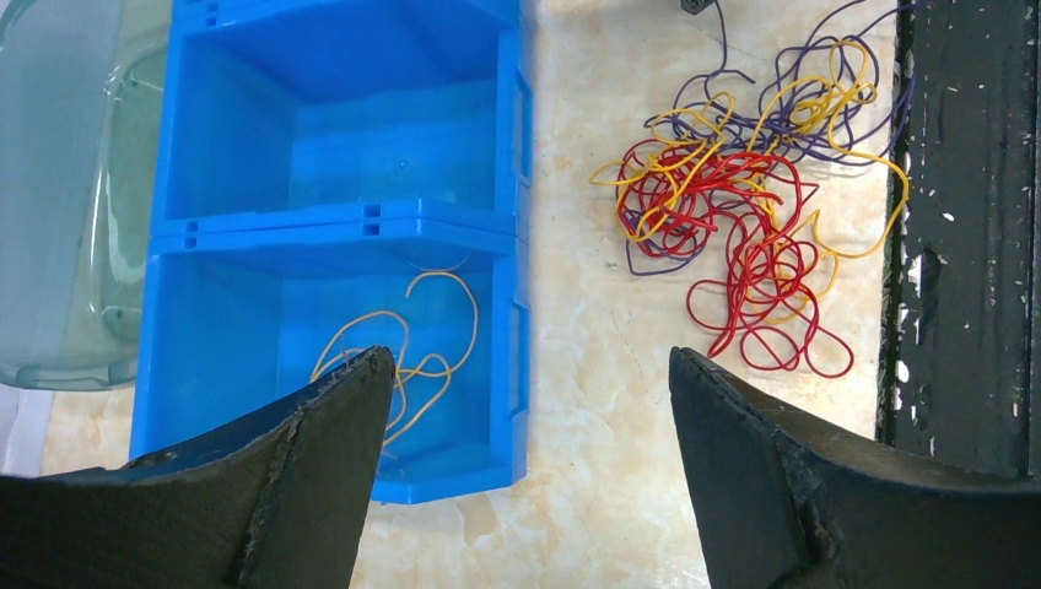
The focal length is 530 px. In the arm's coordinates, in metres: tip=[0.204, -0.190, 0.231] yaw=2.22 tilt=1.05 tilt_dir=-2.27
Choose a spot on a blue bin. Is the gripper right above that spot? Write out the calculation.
Blue bin: pixel (349, 104)
Going straight down, the gripper lands at: (650, 365)
Error right in the picture ≈ -0.240 m
Error up in the picture ≈ 0.218 m
Picture right, in the arm's axes = (cos(yaw), sin(yaw)) = (cos(2.22), sin(2.22)) = (-0.605, 0.797)
Picture up, in the arm's axes = (-sin(yaw), cos(yaw)) = (-0.797, -0.605)
Move = error right × picture right + error up × picture up = -0.240 × (-0.605, 0.797) + 0.218 × (-0.797, -0.605) = (-0.029, -0.323) m
Target = tip + move = (0.204, -0.190) + (-0.029, -0.323) = (0.175, -0.513) m
Length of the move = √((-0.029)² + (-0.323)²) = 0.324 m
Lined up (within 0.02 m)? 0.324 ≥ 0.02, so no
